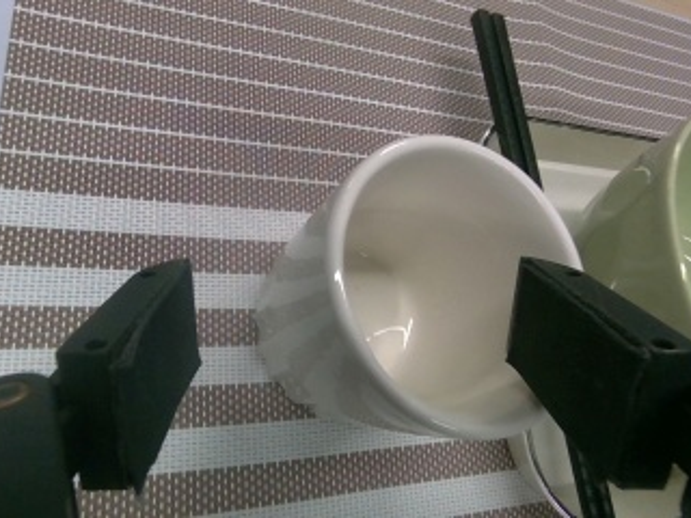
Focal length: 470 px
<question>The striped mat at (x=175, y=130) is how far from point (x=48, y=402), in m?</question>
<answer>0.112</answer>
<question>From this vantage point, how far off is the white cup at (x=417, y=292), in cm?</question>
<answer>16.3</answer>
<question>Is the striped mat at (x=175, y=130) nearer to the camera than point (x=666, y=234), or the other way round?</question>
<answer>point (x=666, y=234)</answer>
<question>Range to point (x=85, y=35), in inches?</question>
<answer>5.8</answer>
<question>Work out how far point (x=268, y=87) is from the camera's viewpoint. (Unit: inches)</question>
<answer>6.7</answer>
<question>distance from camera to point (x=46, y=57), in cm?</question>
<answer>14.0</answer>
